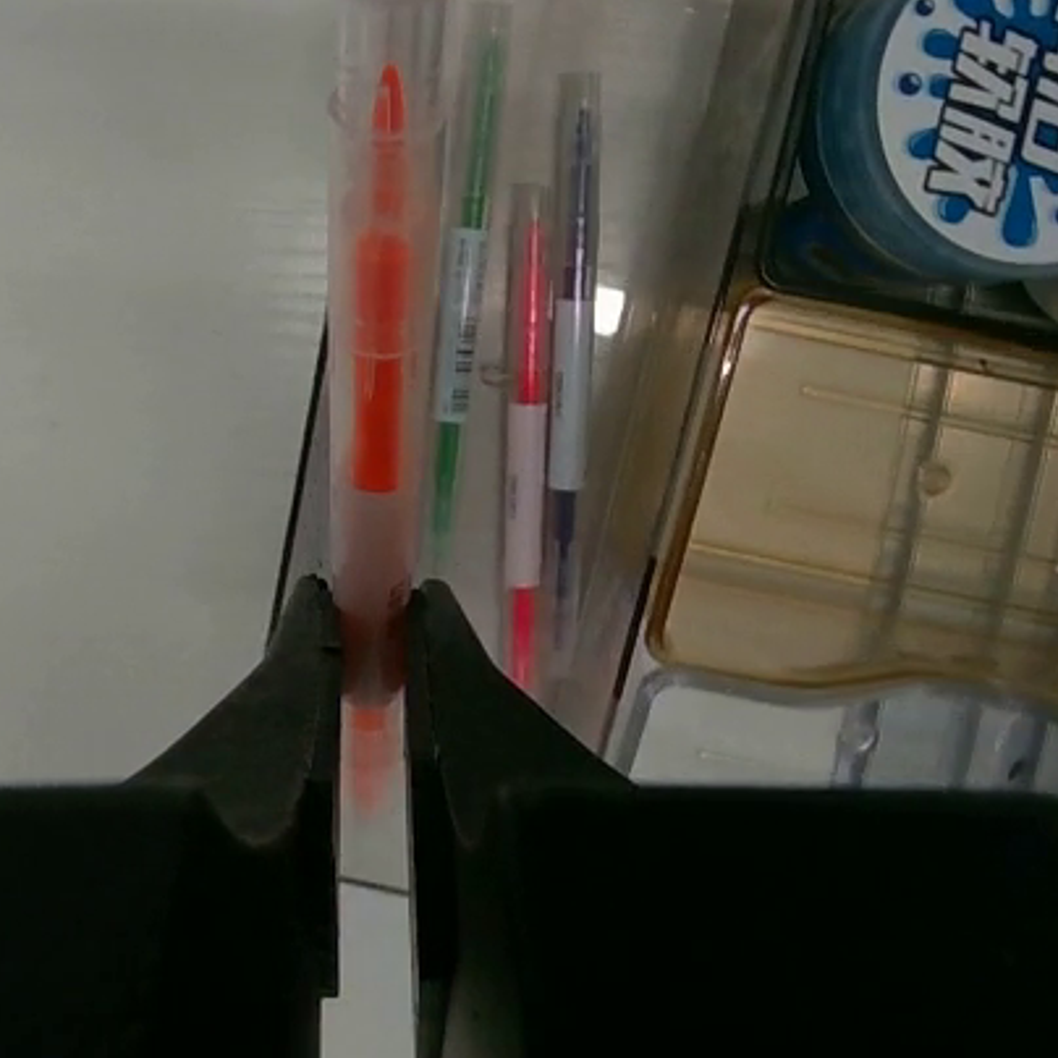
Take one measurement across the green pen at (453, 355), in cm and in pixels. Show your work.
Real span: about 14.1 cm
Opposite edges: (432, 561), (490, 3)
Apparent span = sqrt((490 - 432)^2 + (561 - 3)^2) = 561 px
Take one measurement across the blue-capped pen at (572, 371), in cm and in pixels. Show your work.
Real span: about 15.0 cm
Opposite edges: (564, 653), (581, 74)
Apparent span = sqrt((581 - 564)^2 + (653 - 74)^2) = 579 px
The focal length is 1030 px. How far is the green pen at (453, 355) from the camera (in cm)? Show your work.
Distance from the camera = focal length * real span / apparent span = 1030 * 14.1 / 561 = 25.9 cm
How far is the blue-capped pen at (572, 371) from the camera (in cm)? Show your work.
Distance from the camera = focal length * real span / apparent span = 1030 * 15.0 / 579 = 26.7 cm
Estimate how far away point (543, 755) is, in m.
0.08
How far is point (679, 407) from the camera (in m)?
0.23
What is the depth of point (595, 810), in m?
0.04
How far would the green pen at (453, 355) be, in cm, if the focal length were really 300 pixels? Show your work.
Distance from the camera = focal length * real span / apparent span = 300 * 14.1 / 561 = 7.5 cm
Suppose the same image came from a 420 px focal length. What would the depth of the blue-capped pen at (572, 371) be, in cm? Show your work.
Distance from the camera = focal length * real span / apparent span = 420 * 15.0 / 579 = 10.9 cm
